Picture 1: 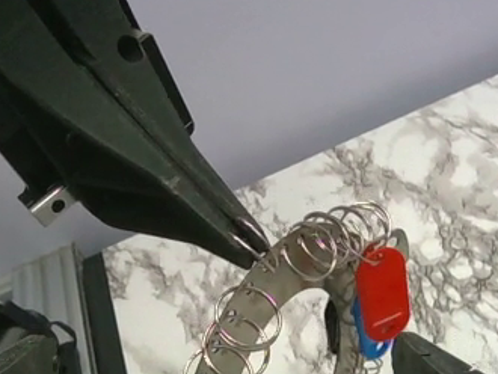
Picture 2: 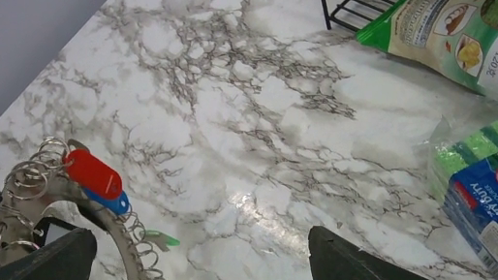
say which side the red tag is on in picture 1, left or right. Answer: right
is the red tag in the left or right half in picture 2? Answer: left
